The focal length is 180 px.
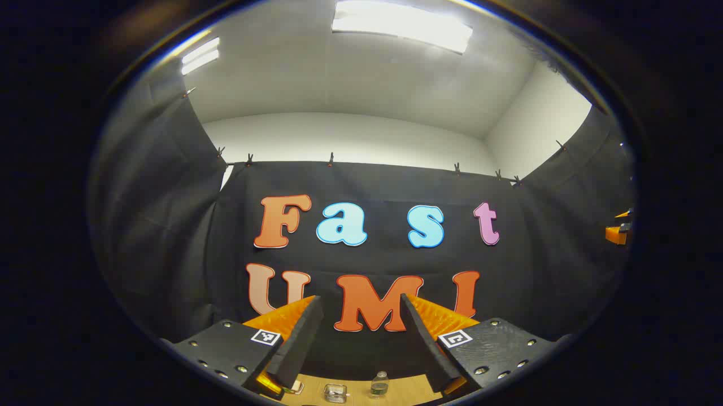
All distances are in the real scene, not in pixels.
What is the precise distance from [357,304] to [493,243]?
57.4cm

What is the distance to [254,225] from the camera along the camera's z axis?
1.674 ft

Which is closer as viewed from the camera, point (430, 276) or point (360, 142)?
point (430, 276)

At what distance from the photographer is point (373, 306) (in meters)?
0.430

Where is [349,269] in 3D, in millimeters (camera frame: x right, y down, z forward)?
(-33, 218, 495)

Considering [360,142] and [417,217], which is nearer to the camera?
[417,217]

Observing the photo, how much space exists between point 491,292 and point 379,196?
0.642m

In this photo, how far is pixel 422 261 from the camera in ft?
1.727

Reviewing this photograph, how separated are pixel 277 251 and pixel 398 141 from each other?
825 millimetres

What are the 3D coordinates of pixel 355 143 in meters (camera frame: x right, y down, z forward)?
(-0.033, -0.362, 0.883)

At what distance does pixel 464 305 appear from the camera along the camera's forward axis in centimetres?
45.7

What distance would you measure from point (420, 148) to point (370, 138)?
0.275 meters

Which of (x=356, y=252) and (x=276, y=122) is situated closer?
(x=356, y=252)

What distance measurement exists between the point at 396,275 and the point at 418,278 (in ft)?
0.248

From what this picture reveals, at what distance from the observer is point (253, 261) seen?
0.465 meters

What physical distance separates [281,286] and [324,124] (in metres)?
0.932

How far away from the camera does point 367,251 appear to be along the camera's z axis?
1.710 ft

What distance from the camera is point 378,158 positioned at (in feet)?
2.773

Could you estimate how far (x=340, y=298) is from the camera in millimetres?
444

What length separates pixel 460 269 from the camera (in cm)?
52.3

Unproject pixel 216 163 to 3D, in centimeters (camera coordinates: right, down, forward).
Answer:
(-52.7, -17.2, 47.8)
